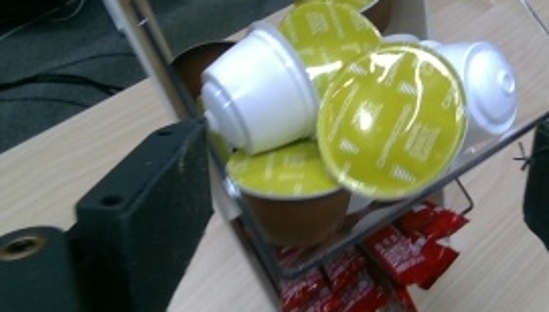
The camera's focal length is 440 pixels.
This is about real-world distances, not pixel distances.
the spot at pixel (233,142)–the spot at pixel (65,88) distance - 64 in
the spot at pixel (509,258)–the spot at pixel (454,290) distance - 2 in
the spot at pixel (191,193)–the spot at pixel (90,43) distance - 72 in
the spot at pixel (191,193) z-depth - 4 in
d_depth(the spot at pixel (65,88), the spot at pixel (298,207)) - 57 in
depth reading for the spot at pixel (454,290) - 12 in
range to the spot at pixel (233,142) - 6 in
